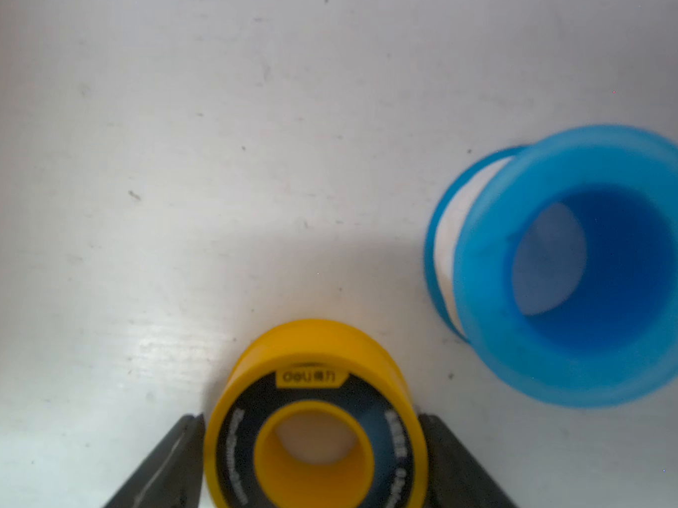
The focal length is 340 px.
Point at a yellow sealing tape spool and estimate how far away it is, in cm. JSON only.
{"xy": [313, 373], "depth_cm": 8.1}
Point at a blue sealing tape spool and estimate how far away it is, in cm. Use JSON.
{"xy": [579, 237], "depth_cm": 8.7}
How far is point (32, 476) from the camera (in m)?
0.11
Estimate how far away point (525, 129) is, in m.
0.09
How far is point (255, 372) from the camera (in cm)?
8.1
